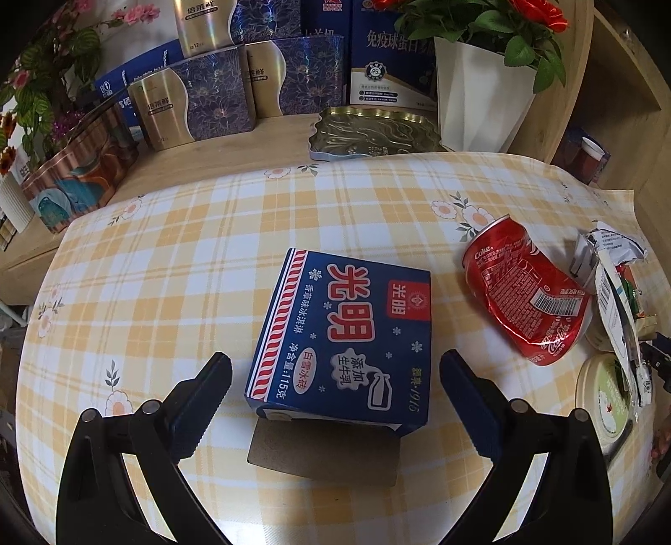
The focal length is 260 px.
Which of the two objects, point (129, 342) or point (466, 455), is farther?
point (129, 342)

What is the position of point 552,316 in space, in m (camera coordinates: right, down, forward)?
(0.136, 0.024, 0.117)

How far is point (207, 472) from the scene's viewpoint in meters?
0.10

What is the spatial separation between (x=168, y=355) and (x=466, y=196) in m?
0.30

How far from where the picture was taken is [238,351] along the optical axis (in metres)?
0.15

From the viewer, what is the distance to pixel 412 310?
0.405 feet

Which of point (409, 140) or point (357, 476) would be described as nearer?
point (357, 476)

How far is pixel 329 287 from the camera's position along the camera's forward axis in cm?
13.1

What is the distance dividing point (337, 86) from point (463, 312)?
1.460 ft

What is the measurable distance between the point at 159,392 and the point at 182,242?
0.423 ft

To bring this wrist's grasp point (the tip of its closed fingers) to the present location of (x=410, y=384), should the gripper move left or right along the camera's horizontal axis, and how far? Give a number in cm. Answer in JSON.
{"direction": "right", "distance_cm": 3.4}

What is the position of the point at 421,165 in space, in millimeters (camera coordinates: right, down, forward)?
(101, -131, 267)

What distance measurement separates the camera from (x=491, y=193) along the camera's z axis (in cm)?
24.7

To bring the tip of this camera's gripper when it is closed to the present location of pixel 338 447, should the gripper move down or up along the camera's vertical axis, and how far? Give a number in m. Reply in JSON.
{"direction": "down", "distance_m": 0.056}

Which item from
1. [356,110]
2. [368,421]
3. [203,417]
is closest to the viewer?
[203,417]

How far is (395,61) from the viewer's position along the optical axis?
0.37 m

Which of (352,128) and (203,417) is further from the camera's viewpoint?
(352,128)

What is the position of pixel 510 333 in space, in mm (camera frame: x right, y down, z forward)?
(103, 32, 123)

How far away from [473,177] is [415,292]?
0.23 m

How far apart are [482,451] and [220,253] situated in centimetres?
20.6

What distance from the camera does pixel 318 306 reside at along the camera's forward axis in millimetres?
124

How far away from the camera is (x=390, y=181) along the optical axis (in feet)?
0.81

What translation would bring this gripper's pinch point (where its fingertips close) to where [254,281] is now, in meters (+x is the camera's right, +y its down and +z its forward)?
(-0.056, -0.033, 0.047)

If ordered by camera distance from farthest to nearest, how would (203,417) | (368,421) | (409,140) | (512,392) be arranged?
1. (409,140)
2. (512,392)
3. (368,421)
4. (203,417)

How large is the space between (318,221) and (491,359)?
0.17 m

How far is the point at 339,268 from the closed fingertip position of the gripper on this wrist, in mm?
41

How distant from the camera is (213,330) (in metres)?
0.15
